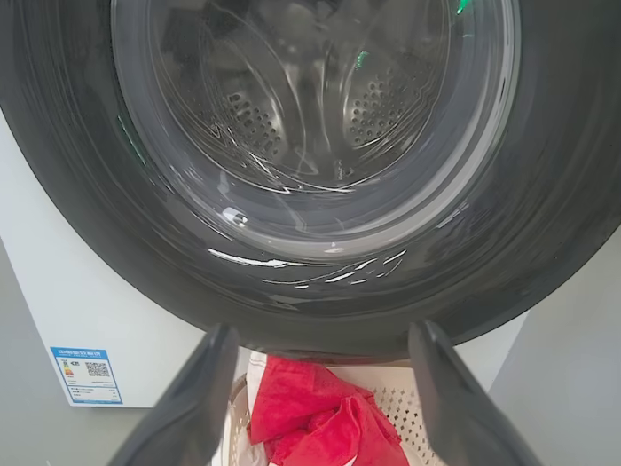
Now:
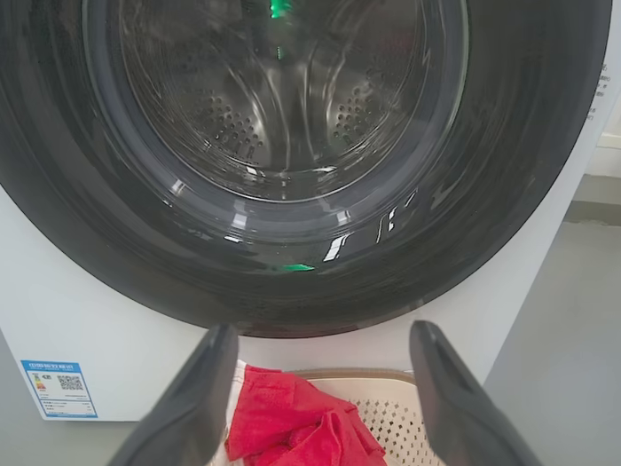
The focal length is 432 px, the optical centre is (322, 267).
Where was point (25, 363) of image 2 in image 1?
[54, 350]
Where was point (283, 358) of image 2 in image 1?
hidden
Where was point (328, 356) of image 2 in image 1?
hidden
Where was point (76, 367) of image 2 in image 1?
[103, 353]
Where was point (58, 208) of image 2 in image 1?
[91, 200]
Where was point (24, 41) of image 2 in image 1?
[61, 40]
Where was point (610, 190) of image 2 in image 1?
out of view
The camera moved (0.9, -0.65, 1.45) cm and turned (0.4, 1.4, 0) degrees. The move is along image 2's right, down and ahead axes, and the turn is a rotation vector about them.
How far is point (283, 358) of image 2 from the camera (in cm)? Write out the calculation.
Match in image 1: hidden, so can't triangulate
Estimated depth ≈ 51.5 cm
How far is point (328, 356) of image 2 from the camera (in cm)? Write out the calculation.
Match in image 1: hidden, so can't triangulate
Estimated depth ≈ 51.9 cm
